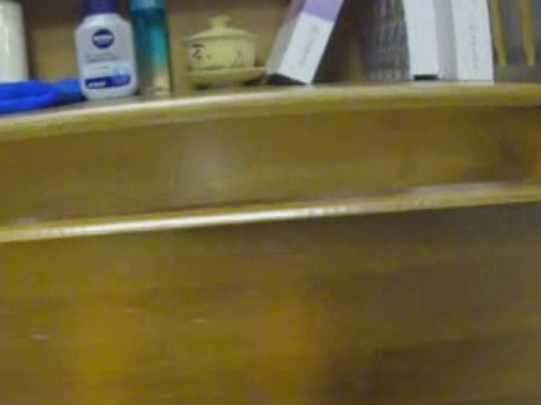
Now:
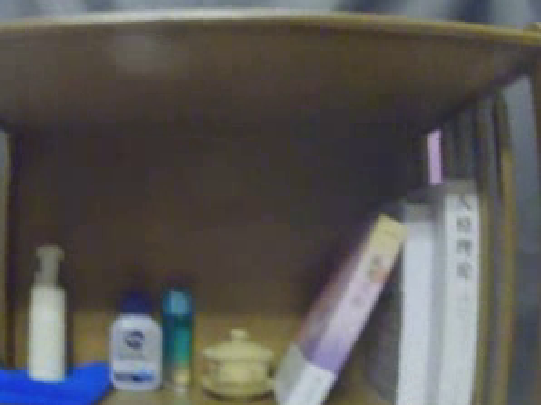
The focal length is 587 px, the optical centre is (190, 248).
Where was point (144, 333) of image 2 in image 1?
[113, 30]
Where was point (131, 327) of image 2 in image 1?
[98, 26]
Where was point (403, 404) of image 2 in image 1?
[417, 60]
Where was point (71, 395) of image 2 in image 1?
[36, 92]
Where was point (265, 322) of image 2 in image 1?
[248, 11]
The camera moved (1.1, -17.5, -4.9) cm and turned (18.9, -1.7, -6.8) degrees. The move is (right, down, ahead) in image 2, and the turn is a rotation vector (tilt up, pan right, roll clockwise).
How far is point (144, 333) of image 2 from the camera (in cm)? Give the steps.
Same point in image 1: (113, 30)
Lens distortion: too large to triangulate
Estimated depth ≈ 67.6 cm
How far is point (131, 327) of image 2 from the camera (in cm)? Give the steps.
Same point in image 1: (98, 26)
Lens distortion: too large to triangulate
Estimated depth ≈ 67.6 cm
